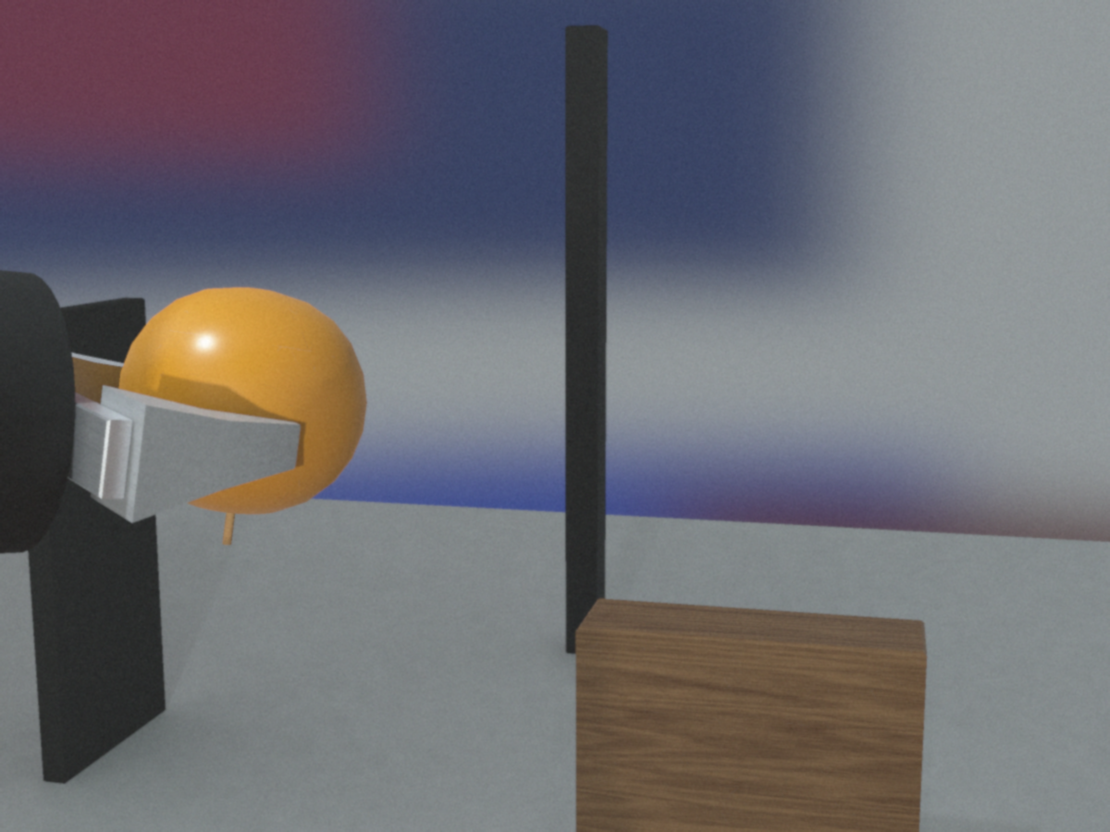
[request] How much farther off is the spot at 43,658 than the spot at 165,391?
[reply] Taking the spot at 165,391 as the reference, the spot at 43,658 is farther away by 2.15m.
[request] Of the spot at 335,506 and the spot at 137,698, which lies nearer to the camera?
[reply] Of the spot at 335,506 and the spot at 137,698, the lower depth value goes to the spot at 137,698.
[request] Check whether the distance from the camera to the spot at 2,384 is below 0.7m.
[reply] yes
